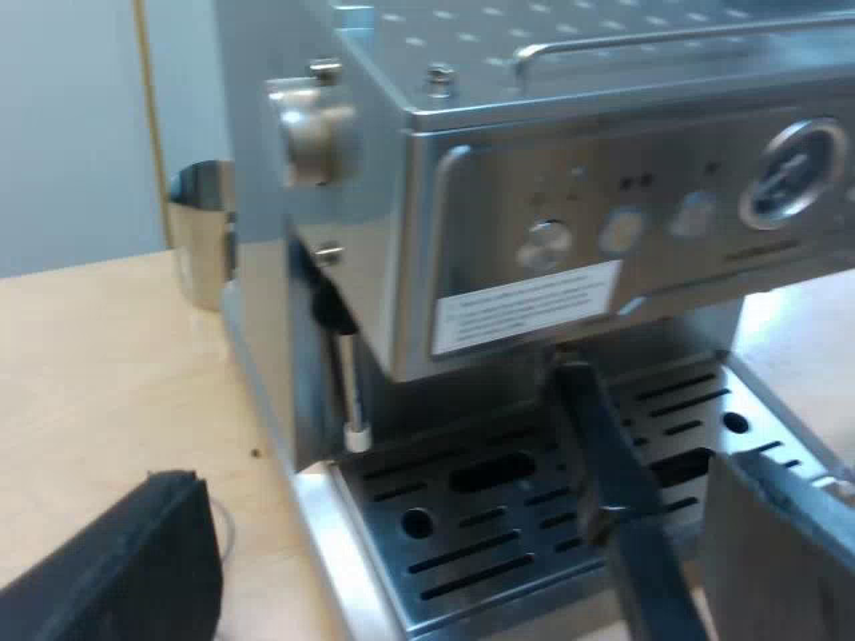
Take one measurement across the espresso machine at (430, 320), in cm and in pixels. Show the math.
True span ≈ 33.8 cm
Edge pixels: (227, 320), (738, 320)
Span in pixels = 738 - 227 = 511 px
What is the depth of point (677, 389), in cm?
52.6
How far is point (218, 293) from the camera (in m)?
0.600
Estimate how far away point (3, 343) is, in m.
0.570
